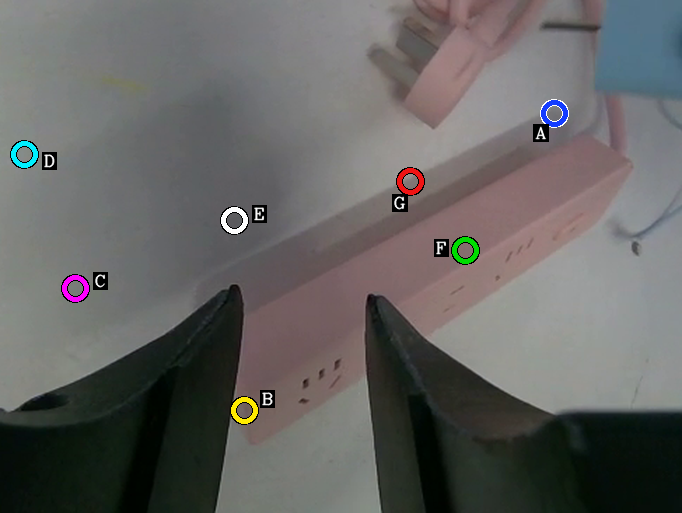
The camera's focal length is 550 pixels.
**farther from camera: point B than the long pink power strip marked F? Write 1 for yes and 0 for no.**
0

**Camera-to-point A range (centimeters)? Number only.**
27.2

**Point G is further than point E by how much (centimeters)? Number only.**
3.9

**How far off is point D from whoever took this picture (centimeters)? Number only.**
15.6

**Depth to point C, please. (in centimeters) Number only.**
17.1

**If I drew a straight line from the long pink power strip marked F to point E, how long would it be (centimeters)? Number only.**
8.7

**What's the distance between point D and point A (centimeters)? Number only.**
23.4

